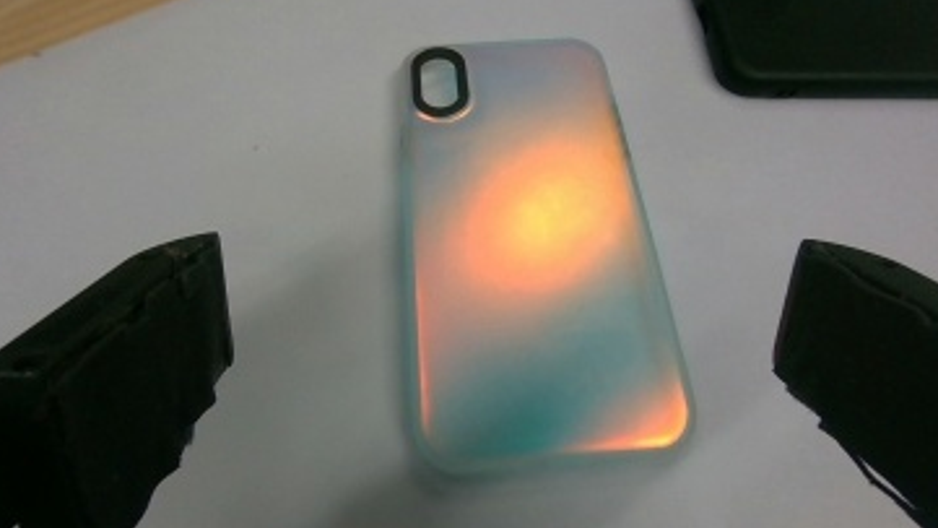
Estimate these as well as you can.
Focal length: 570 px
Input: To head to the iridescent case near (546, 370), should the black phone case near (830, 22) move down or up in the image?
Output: Down
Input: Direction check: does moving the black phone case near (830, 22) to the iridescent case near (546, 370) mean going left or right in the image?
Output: Left
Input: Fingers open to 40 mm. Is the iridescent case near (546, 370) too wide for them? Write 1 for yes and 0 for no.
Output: 1
